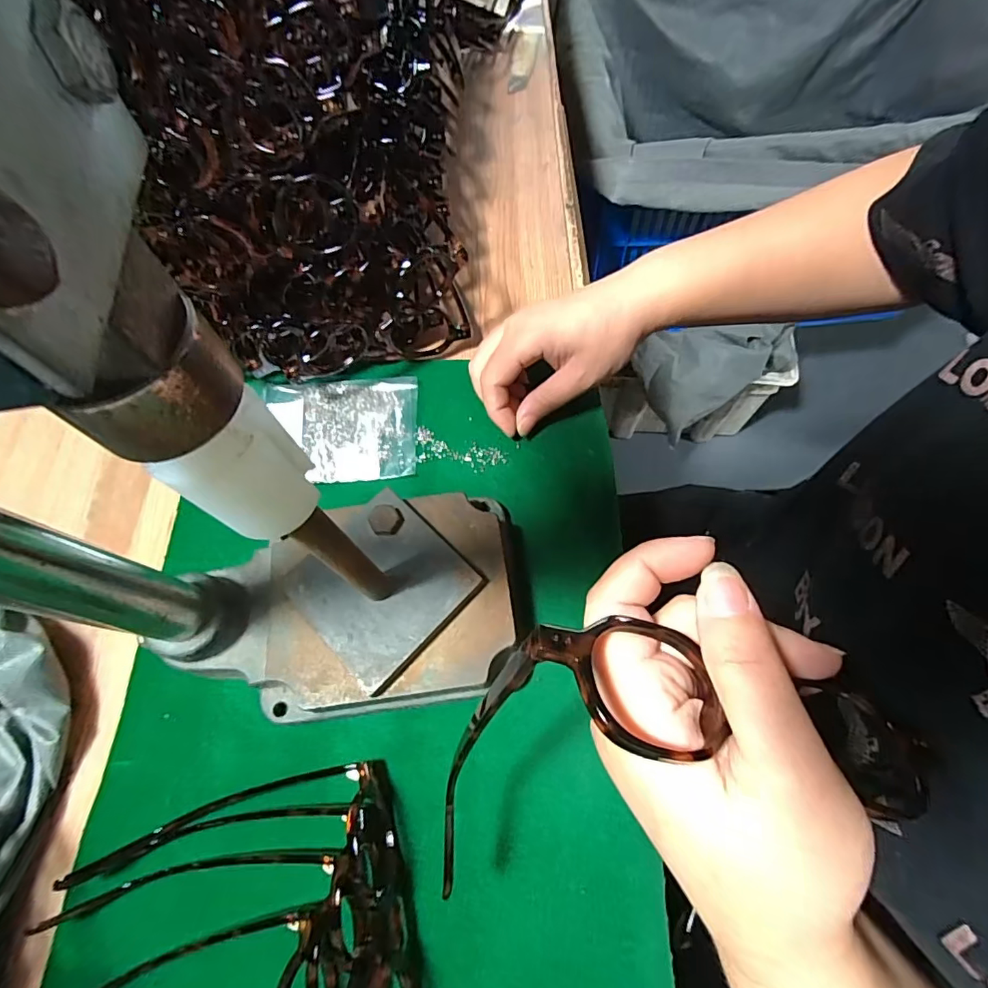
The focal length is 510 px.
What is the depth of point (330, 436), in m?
0.34
